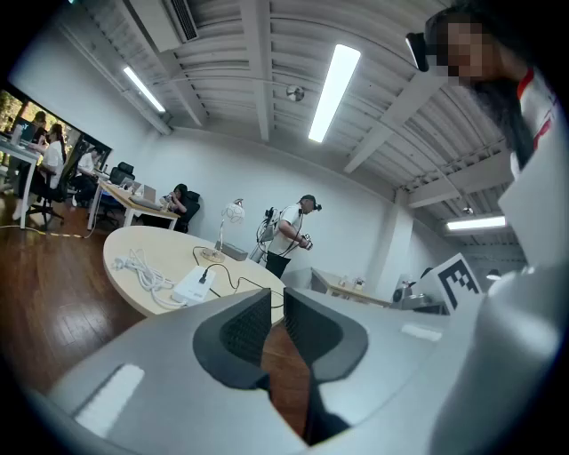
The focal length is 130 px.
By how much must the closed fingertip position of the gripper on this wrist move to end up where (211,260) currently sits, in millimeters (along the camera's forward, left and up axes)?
(584, 407, -150)

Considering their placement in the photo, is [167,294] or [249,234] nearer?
[167,294]

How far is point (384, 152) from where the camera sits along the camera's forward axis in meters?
1.768

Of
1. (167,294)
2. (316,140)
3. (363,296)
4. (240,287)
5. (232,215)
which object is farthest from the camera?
(316,140)

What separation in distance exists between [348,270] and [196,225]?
2.910 m

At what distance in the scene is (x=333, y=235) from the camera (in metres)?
2.324

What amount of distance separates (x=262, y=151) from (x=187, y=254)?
7.588 ft

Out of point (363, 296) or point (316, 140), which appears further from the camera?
point (316, 140)

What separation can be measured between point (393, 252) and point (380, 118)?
231.1 cm

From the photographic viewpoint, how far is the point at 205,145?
2274 millimetres

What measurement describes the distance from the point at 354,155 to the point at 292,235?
184.1 centimetres

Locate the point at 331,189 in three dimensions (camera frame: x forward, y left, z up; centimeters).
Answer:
(236.9, -91.6, 65.4)

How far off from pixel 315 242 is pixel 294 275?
687 millimetres

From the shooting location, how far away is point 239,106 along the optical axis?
73.10 inches

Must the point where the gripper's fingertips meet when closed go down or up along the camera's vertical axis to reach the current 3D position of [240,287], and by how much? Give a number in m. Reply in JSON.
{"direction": "down", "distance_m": 0.223}

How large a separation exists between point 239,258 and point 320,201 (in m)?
1.854

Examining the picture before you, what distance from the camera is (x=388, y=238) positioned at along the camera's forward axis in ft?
7.395

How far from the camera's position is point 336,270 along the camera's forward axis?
90.12 inches

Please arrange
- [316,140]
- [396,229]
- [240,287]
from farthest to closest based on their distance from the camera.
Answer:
[396,229] → [316,140] → [240,287]

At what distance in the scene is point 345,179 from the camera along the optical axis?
2406mm

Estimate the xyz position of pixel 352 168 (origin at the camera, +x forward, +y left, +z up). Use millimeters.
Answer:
(2224, -1314, 1052)

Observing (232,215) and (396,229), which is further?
(396,229)

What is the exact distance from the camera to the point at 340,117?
154.1cm

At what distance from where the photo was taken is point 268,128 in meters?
2.018

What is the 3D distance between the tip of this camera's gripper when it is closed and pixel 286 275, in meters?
2.260

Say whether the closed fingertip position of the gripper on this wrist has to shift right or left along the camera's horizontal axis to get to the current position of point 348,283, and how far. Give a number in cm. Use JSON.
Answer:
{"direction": "right", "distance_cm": 89.7}

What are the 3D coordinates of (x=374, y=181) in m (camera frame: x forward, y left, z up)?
(2.418, -1.946, 0.906)
